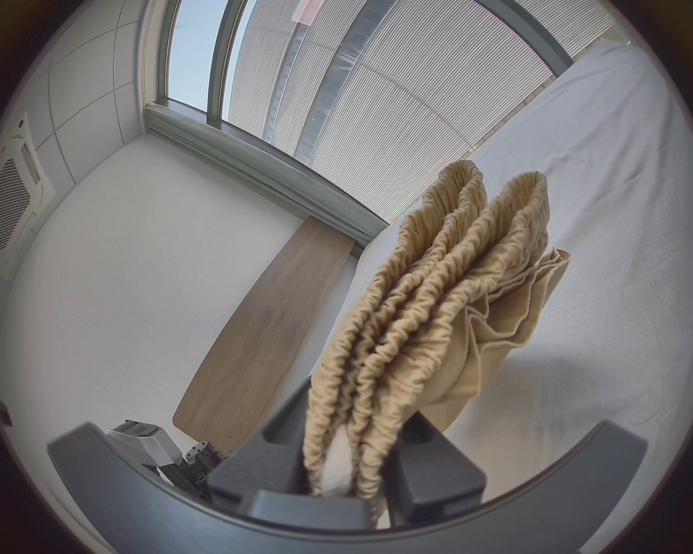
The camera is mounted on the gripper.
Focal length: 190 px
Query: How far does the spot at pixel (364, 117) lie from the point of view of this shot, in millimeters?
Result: 817 mm.
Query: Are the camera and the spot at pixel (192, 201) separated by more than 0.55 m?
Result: Yes.
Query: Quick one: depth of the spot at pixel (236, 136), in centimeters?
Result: 106.6 cm.
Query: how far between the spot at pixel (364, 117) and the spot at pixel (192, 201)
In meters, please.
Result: 1.242 m.
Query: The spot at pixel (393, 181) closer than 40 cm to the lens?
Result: No.
